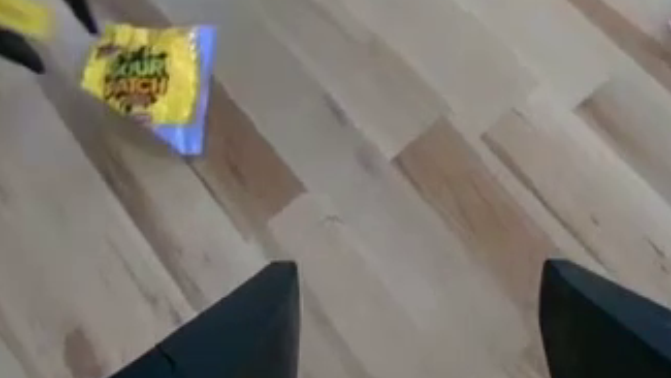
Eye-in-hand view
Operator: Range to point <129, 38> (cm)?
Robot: I'd say 41.1 centimetres.
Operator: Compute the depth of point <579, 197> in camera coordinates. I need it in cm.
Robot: About 33.7 centimetres.
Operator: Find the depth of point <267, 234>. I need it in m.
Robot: 0.367 metres, roughly.
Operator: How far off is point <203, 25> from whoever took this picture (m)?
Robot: 0.409 metres from the camera.
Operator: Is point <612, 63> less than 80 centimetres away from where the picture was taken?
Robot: Yep.
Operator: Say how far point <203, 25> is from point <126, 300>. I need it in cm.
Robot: 16.8 centimetres or so.
